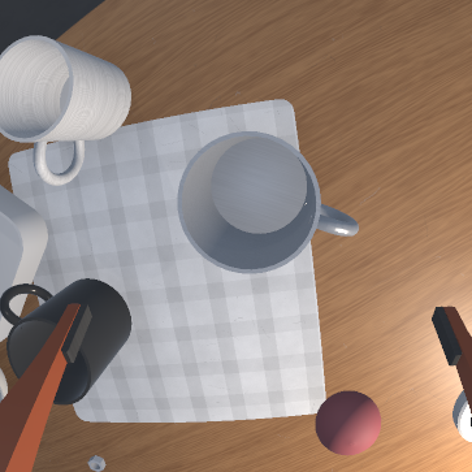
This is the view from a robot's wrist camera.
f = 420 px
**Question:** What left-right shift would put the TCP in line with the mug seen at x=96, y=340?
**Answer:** It's 13.9 centimeters left.

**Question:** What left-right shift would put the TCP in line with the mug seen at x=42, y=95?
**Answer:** It's 19.7 centimeters left.

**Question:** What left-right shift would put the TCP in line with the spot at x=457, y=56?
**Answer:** It's 17.9 centimeters right.

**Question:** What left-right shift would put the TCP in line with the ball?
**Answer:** It's 8.2 centimeters right.

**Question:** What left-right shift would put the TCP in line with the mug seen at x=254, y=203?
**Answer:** It's 0.7 centimeters left.

